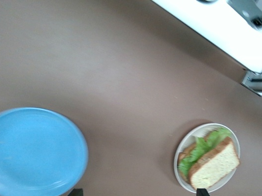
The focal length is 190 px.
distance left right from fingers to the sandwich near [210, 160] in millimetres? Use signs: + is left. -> -149
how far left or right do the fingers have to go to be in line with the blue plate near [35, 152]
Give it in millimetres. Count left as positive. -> 236
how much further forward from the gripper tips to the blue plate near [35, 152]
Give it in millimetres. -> 231
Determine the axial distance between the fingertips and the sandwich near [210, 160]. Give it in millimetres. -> 292
